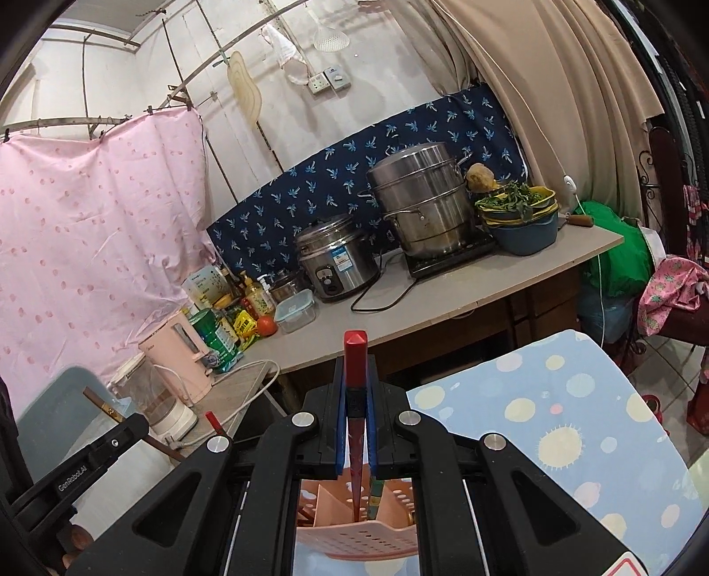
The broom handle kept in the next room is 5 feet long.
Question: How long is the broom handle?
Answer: 5 feet

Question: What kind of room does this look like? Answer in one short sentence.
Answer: It looks like a home kitchen with a long counter of pots and appliances.

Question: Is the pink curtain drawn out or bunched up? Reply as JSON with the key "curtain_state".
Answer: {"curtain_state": "drawn out"}

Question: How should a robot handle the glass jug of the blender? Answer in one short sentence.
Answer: Grip it gently but firmly and keep it upright, since glass can crack if knocked.

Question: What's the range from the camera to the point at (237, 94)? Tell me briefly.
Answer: The camera is separated from the point at (237, 94) by 84.6cm.

